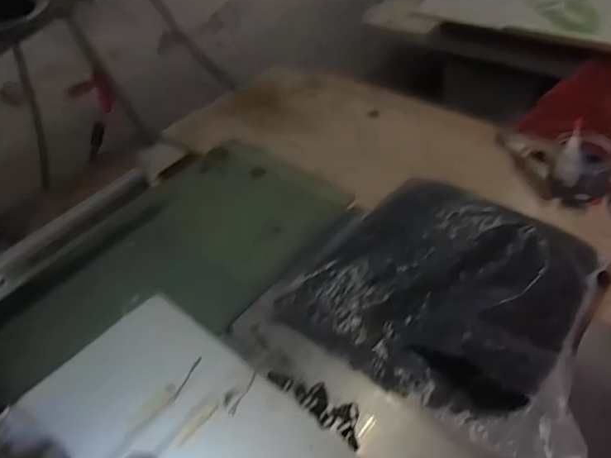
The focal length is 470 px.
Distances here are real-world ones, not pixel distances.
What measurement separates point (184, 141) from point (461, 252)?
0.546 metres

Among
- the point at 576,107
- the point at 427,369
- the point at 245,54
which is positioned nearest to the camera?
the point at 427,369

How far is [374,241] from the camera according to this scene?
0.539 metres

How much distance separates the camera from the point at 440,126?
2.428 feet

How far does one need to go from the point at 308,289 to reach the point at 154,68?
3.091ft

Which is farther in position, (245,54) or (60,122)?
(245,54)

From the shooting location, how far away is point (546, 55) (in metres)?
1.045

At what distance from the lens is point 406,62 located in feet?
5.009

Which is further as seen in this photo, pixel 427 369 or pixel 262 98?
pixel 262 98

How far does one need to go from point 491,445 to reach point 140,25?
1.169m

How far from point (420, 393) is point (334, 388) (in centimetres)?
8.8

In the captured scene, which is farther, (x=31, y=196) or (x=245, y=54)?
(x=245, y=54)

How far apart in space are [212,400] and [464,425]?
25.2 centimetres

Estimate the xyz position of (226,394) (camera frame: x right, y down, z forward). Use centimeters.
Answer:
(-7.6, 17.0, 50.0)

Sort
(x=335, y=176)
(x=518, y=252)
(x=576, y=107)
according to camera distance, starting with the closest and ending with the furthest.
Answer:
(x=518, y=252), (x=335, y=176), (x=576, y=107)

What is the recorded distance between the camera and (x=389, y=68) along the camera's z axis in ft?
5.090

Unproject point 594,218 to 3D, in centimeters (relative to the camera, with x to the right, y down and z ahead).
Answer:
(38.3, -1.4, 56.8)

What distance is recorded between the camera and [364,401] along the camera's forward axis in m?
0.458

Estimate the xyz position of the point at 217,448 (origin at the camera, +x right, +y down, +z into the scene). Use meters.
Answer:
(-0.080, 0.210, 0.468)

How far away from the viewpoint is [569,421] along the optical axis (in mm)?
374

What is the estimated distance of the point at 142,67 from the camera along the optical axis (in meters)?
1.243

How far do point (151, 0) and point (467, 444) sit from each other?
117.4 centimetres

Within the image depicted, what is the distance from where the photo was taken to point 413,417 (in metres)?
0.430
